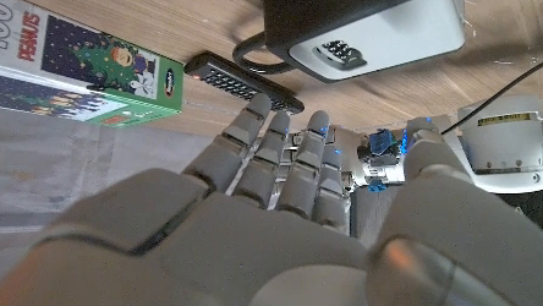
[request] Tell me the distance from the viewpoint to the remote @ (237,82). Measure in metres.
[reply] around 0.328 m
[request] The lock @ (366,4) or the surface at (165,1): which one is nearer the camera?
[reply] the lock @ (366,4)
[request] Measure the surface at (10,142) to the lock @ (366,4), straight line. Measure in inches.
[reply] around 26.2 in
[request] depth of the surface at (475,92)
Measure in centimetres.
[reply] around 36.9 cm
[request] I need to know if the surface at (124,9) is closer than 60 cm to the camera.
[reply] yes
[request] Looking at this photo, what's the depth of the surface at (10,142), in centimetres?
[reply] around 55.9 cm
